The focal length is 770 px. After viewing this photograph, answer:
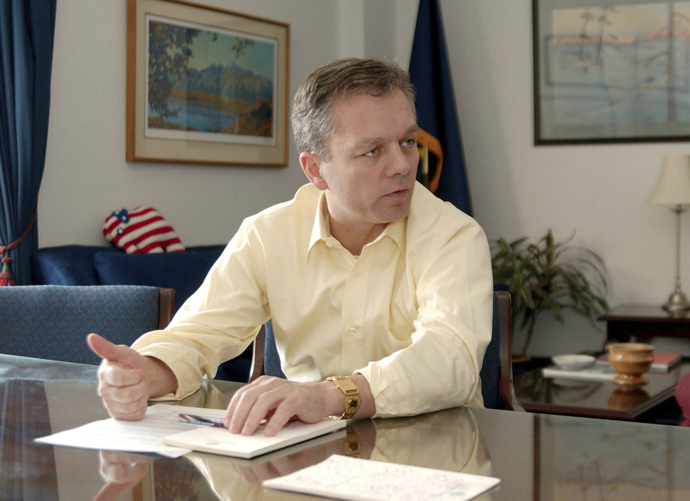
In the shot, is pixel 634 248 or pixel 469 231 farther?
pixel 634 248

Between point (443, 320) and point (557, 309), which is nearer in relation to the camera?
point (443, 320)

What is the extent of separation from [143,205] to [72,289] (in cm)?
171

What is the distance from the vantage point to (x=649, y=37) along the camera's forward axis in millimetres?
4305

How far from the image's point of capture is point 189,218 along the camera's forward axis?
3.85m

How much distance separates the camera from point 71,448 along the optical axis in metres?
0.92

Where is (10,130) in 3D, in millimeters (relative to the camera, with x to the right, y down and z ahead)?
(-1312, -469, 3039)

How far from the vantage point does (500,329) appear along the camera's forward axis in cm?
169

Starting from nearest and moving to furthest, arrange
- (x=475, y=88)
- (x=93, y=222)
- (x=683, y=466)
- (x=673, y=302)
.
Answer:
(x=683, y=466)
(x=93, y=222)
(x=673, y=302)
(x=475, y=88)

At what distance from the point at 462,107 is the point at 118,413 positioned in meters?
4.04

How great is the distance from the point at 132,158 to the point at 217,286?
2163 millimetres

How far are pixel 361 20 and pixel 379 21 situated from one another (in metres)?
0.21

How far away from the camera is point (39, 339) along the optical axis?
1906 mm

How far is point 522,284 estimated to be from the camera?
13.9 feet

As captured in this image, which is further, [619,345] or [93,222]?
[93,222]

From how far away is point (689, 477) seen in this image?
2.53 feet

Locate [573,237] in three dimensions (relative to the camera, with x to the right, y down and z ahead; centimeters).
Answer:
(133, -7, 450)

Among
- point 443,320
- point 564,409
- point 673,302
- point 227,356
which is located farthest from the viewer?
point 673,302

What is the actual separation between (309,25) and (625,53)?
1.81 m

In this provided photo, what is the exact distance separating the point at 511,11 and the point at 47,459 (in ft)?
14.2

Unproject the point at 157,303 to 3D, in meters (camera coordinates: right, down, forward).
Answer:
(-0.44, 0.12, 1.83)

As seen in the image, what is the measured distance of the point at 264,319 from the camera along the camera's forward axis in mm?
1652

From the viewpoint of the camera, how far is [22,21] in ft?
9.95
